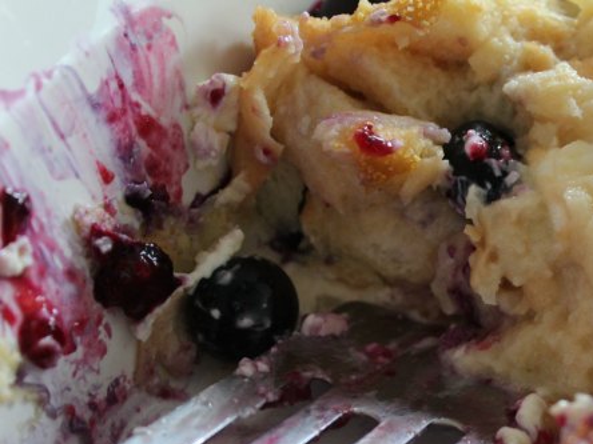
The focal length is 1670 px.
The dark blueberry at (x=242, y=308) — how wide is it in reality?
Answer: Roughly 0.014 m
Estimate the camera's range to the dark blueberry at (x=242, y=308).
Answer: Roughly 0.253 m
